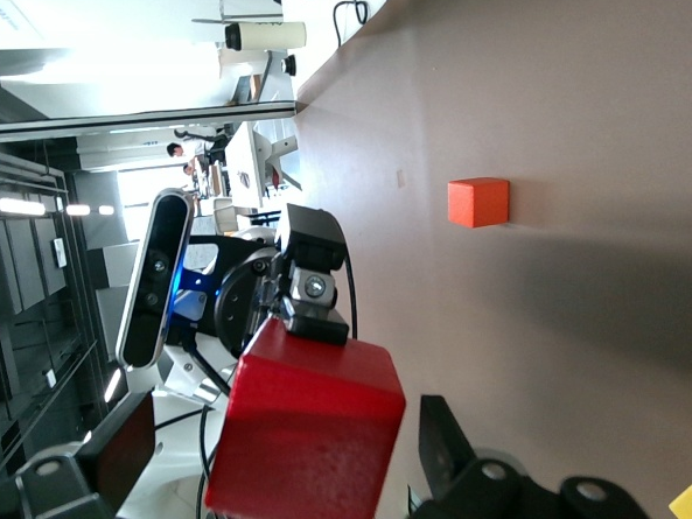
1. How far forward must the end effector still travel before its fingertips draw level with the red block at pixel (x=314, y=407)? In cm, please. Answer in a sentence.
The along-axis distance from the fingertips to the red block at pixel (x=314, y=407) works out to 1.4 centimetres.
